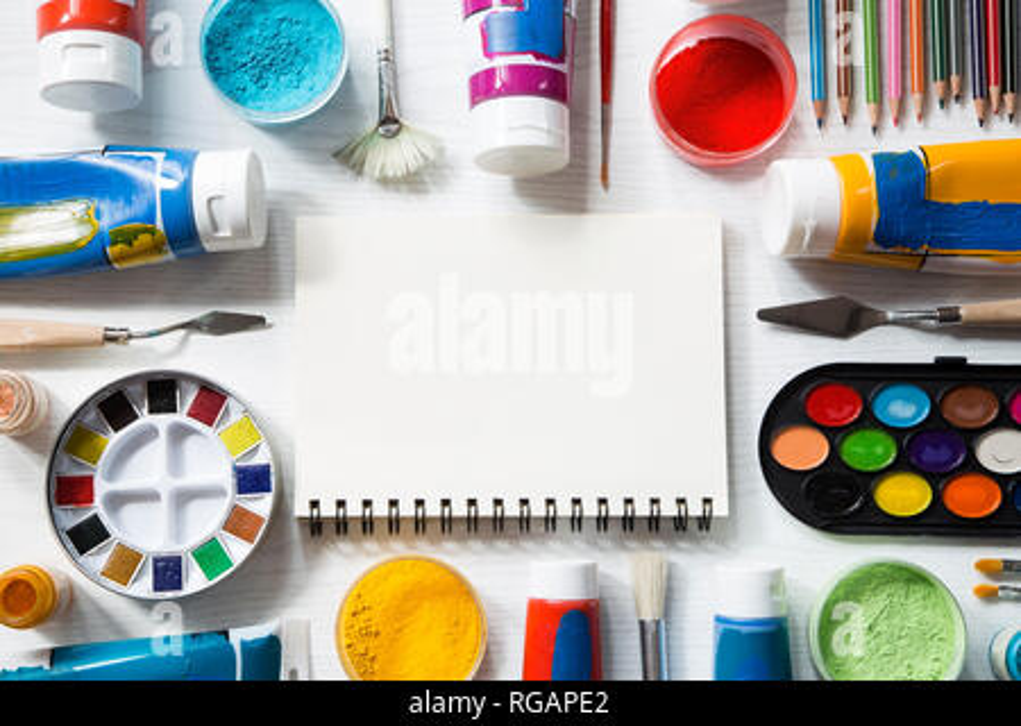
**Give the depth of the paint bottle seen at [563, 622] relative to the camera. Round it.**
31 inches

**Width of the round white palette seen at [162, 486] please. Round it.**
4 inches

**How long is the white paper page in actual size? Round it.**
8 inches

**Depth to the round white palette seen at [162, 486], please. Round it.**
31 inches

**Does a 2 inches opening suffice to grasp the blue acrylic paint tube seen at [752, 625] across its width? True or false?**
true

**I'd like to know the width of the glass jar with red powder. Round it.**
3 inches

**depth from camera for the blue acrylic paint tube seen at [752, 625]
Round it.**
31 inches

